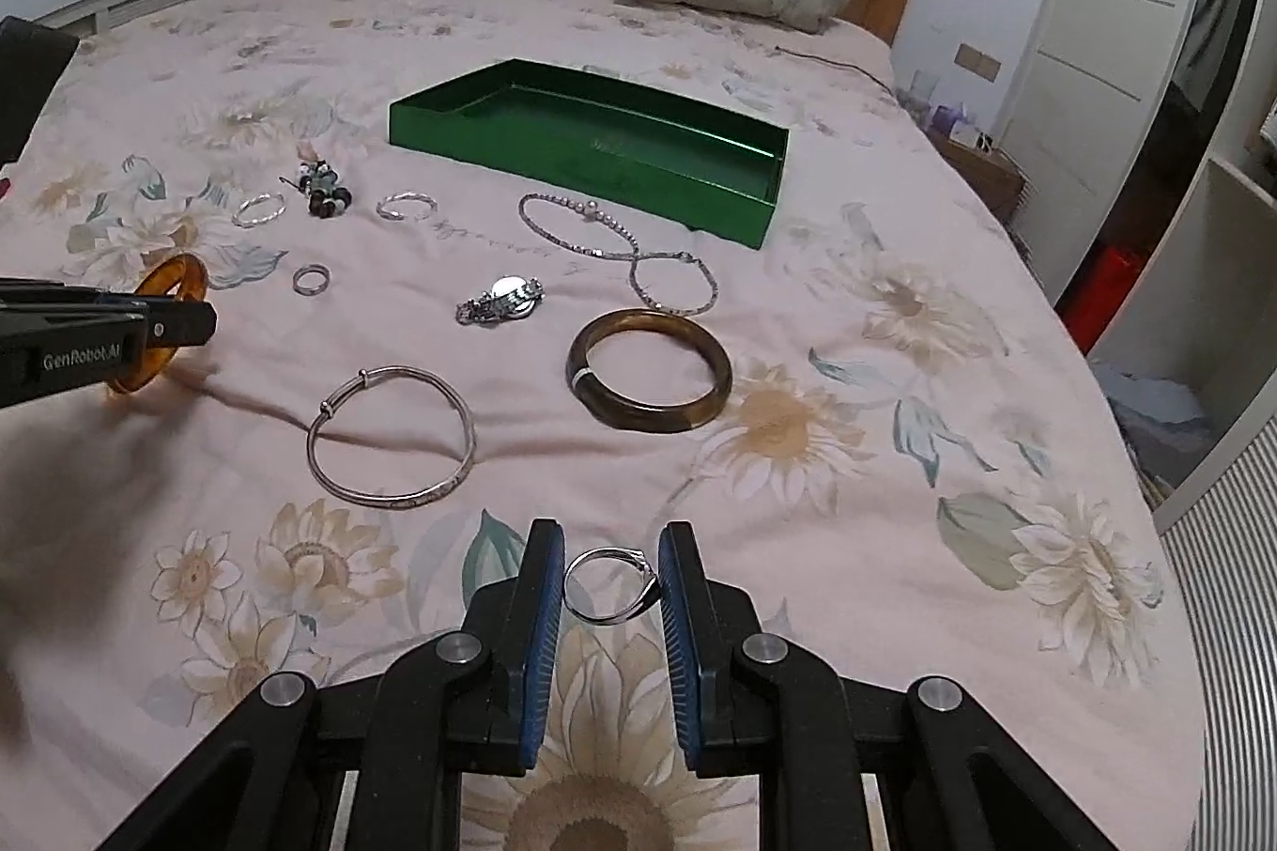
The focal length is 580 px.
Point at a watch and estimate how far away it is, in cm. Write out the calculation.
Pixel: (503, 301)
Opposite edges: (457, 309), (544, 292)
Apparent size = sqrt((544 - 457)^2 + (309 - 292)^2) = 89 px
True size ≈ 4.7 cm
Depth = focal length * true size / apparent size = 580 * 4.7 / 89 = 30.6 cm
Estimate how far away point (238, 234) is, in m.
0.29
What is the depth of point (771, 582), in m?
0.20
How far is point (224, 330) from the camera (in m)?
0.24
